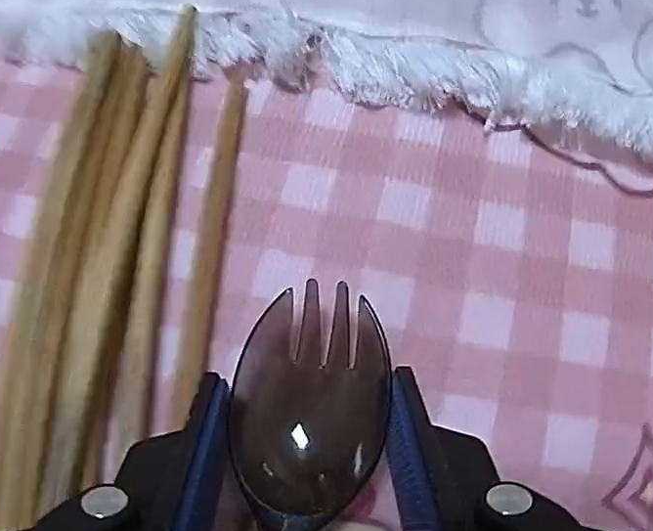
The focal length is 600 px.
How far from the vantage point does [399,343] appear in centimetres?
13.3

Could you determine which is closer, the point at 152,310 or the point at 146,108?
the point at 152,310

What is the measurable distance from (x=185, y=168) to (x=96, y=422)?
0.068 m

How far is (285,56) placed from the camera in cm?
15.8

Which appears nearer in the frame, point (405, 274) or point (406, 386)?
point (406, 386)

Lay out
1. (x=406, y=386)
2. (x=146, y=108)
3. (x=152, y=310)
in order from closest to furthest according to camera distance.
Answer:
1. (x=406, y=386)
2. (x=152, y=310)
3. (x=146, y=108)

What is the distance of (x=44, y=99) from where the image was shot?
16.4 cm

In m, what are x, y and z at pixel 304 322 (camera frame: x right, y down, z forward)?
(-0.005, 0.012, 0.126)

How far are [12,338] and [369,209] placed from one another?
94mm

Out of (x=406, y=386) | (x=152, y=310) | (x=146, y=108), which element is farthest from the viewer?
(x=146, y=108)

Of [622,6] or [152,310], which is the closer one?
[152,310]

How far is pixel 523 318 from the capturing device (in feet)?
0.441

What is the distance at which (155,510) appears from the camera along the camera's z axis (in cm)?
8.1

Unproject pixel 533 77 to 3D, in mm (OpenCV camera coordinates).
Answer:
(55, -49, 149)

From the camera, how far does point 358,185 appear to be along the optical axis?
14.9cm

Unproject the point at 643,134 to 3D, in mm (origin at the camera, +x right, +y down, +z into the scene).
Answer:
(86, -34, 145)

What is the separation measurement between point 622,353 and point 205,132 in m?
0.120

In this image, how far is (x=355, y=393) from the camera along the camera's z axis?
0.119 m

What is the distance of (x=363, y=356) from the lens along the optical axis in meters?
0.123

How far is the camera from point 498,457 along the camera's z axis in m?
0.123

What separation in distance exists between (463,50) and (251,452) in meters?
0.116
